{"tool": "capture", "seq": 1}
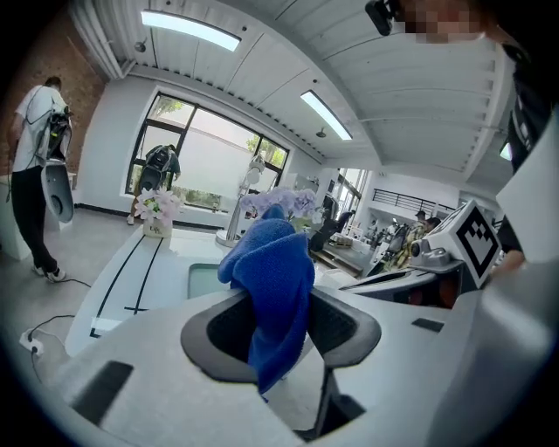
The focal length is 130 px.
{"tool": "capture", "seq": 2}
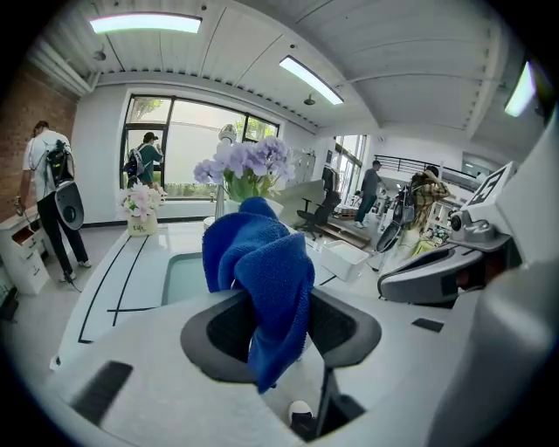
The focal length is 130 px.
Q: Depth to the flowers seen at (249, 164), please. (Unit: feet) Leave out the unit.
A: 0.6
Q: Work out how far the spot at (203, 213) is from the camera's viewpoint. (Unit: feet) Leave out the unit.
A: 8.6
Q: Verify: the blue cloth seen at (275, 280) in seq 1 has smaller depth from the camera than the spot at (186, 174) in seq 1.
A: Yes.
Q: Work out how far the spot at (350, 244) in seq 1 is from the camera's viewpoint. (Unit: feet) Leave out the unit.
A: 13.3
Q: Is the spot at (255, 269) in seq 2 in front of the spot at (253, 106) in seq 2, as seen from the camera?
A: Yes.
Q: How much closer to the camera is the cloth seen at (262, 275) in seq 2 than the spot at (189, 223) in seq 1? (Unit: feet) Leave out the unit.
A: 8.0
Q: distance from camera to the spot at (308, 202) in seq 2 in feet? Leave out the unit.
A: 10.0
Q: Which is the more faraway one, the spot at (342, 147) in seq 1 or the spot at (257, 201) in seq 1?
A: spot at (342, 147) in seq 1
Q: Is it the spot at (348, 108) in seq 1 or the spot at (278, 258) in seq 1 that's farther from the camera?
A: spot at (348, 108) in seq 1
